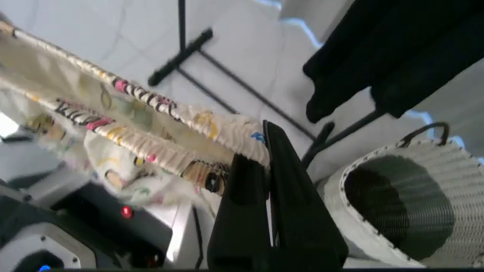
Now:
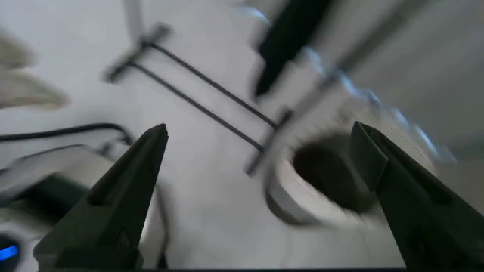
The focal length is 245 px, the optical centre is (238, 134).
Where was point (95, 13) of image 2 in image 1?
[144, 17]
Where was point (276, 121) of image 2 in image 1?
[318, 137]
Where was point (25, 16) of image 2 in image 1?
[80, 18]
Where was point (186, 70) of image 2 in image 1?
[228, 78]
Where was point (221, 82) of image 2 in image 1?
[264, 93]
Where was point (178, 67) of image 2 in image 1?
[221, 74]
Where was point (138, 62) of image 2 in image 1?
[181, 67]
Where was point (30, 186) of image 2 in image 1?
[70, 191]
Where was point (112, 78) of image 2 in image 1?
[153, 82]
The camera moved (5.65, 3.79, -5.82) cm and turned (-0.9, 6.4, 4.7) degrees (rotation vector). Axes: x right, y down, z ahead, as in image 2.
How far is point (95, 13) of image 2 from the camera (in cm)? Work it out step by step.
Same point in image 1: (144, 17)
Lens distortion: small
Without the rotation = (144, 17) rotated by (0.9, -6.4, -4.7) degrees = (100, 16)
Shift in x = 100 - 95 = 5 px, too small to triangulate
Depth ≈ 111.1 cm
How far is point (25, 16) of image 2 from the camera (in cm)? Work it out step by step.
Same point in image 1: (80, 18)
Lens distortion: small
Without the rotation = (80, 18) rotated by (0.9, -6.4, -4.7) degrees = (26, 19)
Shift in y = 19 - 16 = 3 px, too small to triangulate
Depth ≈ 102.0 cm
